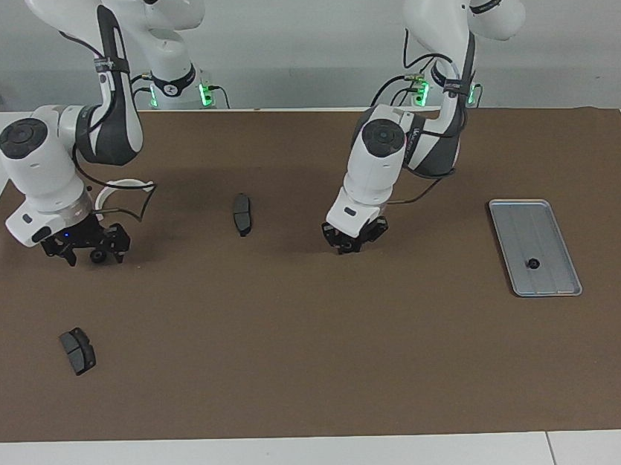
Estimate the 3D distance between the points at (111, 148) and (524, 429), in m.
0.845
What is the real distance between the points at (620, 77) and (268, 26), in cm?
156.8
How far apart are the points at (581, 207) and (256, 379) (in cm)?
82.6
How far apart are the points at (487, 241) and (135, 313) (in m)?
0.754
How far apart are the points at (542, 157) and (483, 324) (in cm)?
49.5
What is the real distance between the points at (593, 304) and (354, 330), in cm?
49.5
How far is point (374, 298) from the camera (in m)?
0.929
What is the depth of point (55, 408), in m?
0.798
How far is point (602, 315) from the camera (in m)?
0.919
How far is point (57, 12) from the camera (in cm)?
71.0
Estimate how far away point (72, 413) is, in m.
0.793
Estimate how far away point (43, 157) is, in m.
0.670
